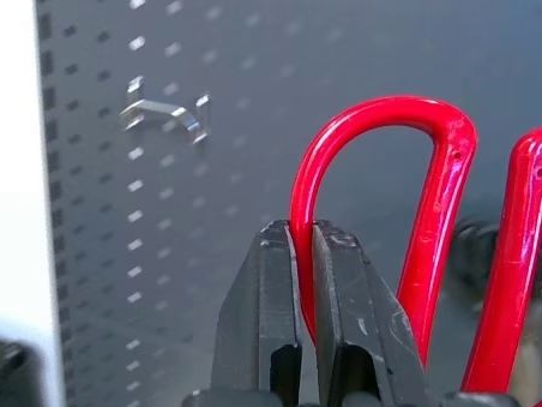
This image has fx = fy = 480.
Q: How far back from the lens is point 187,243?
[A] 13.2 inches [B] 9.3 inches [C] 6.5 inches [D] 18.8 inches
A: [A] 13.2 inches
Q: Guess how far the bare hook at 163,108 is from the lens.
[A] 17.1 inches [B] 12.0 inches
A: [B] 12.0 inches
Q: Find the depth of point 275,240.
[A] 2.6 inches [B] 4.4 inches [C] 7.4 inches [D] 12.5 inches
A: [B] 4.4 inches
Q: Distance of point 66,106 from the lens?
[A] 12.7 inches [B] 3.1 inches [C] 6.3 inches [D] 25.7 inches
A: [A] 12.7 inches
Q: Where along the depth axis is point 391,43, counting from the camera?
[A] 10.1 inches [B] 2.1 inches [C] 21.9 inches [D] 4.6 inches
A: [A] 10.1 inches
